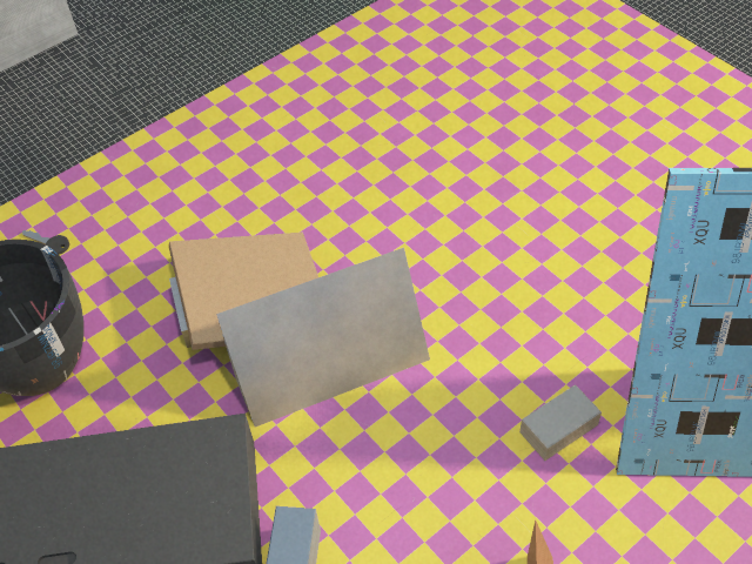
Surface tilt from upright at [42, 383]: 19 deg
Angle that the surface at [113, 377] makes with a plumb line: 90 deg
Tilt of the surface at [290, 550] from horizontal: 0 deg
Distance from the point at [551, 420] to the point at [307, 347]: 172 mm
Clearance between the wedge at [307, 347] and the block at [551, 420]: 85 mm
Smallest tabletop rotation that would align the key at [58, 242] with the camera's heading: 52 deg
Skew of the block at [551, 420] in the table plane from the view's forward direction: 59 deg
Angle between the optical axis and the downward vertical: 38 deg
